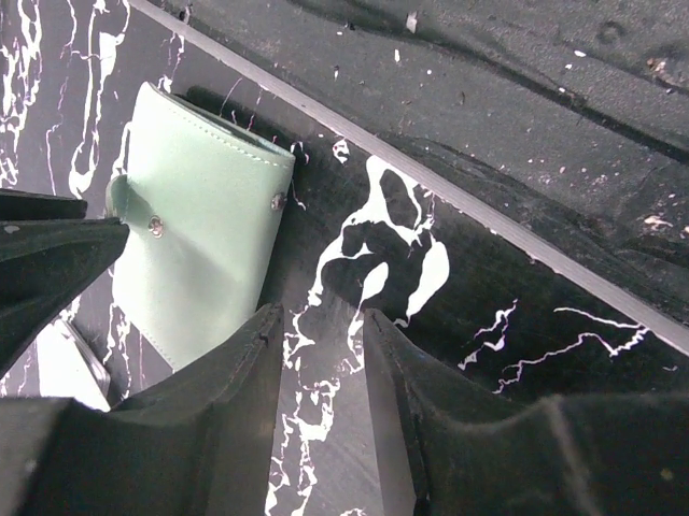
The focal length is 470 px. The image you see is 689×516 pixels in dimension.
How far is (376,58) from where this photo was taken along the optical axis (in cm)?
15.0

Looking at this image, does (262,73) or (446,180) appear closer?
(446,180)

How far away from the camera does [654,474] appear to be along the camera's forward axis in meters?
0.03

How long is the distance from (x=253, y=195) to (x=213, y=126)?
0.088 feet

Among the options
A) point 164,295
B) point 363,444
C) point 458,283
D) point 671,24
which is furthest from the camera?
point 164,295

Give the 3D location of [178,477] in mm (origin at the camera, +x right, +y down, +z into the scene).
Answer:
(-19, 26, 53)

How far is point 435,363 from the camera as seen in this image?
0.319 feet

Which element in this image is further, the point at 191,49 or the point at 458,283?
the point at 191,49

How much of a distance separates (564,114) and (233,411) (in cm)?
10.2

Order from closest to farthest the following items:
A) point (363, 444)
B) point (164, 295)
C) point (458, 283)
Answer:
point (458, 283)
point (363, 444)
point (164, 295)

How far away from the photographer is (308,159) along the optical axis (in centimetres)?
15.4

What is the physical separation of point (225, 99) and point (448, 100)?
0.08 metres

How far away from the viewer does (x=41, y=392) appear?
1.075 ft

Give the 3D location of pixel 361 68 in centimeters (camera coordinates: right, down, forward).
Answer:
(0.5, -6.3, 15.4)

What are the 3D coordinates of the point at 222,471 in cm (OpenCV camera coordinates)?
(-1.8, 3.1, 6.7)

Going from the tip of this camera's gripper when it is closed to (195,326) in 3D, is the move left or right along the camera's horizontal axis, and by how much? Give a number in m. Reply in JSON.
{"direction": "left", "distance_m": 0.052}

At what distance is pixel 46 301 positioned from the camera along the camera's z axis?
0.14 m

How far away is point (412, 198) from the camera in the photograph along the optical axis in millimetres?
135

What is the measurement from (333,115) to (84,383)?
0.23m

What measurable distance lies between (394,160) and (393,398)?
3.12 inches

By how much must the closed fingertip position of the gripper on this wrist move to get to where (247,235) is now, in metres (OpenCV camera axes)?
(-0.026, -0.027, 0.011)

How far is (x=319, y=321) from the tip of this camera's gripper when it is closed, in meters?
0.02

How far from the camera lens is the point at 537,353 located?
0.12 m

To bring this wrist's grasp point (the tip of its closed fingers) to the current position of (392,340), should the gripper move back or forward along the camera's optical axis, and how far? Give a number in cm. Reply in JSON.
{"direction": "back", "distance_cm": 3.9}

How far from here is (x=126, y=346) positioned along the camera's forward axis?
0.26 m

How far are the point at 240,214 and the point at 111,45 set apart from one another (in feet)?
0.38

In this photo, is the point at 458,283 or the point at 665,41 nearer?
the point at 665,41
